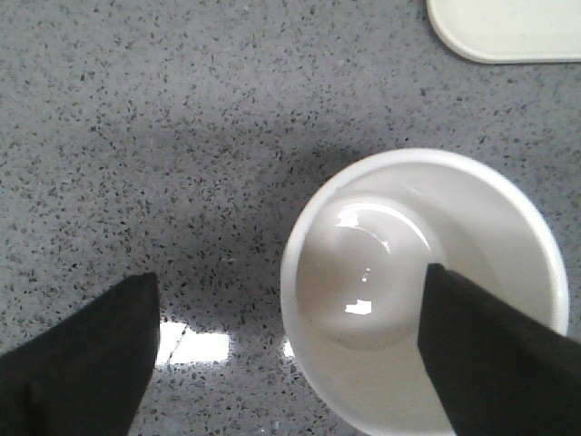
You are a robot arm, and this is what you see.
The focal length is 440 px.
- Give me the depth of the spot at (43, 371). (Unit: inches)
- Estimated at 2.6 in.
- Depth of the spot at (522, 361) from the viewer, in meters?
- About 0.074 m from the camera.
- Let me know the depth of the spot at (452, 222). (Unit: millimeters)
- The depth is 197 mm.
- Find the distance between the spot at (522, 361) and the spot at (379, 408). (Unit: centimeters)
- About 8.7 cm, straight-line.
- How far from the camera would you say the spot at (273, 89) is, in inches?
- It's about 9.4 in away.
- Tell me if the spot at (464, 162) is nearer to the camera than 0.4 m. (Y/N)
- Y.
